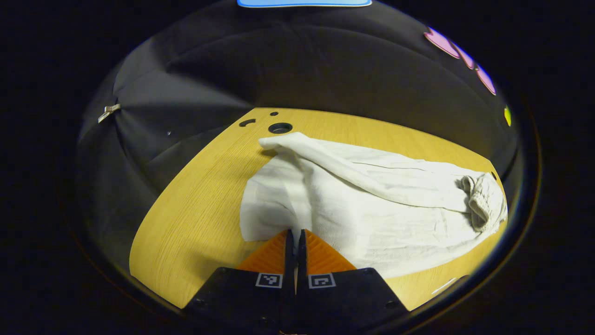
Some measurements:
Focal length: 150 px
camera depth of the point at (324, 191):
165 millimeters
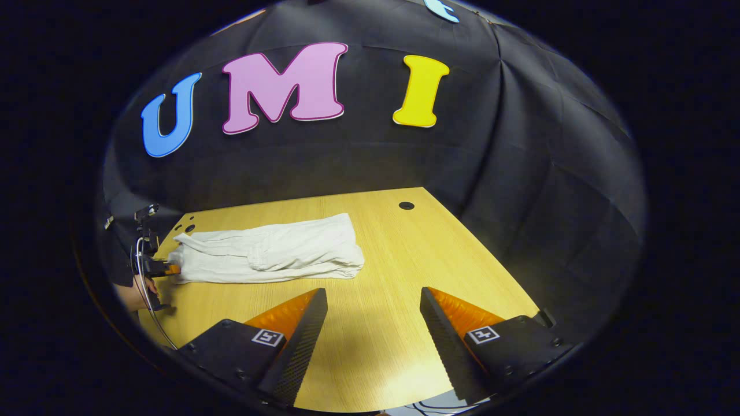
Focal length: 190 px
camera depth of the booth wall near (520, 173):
532 millimeters
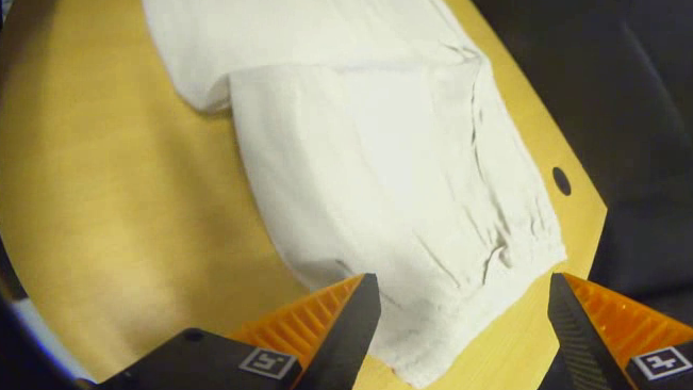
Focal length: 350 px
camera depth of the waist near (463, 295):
250 millimeters
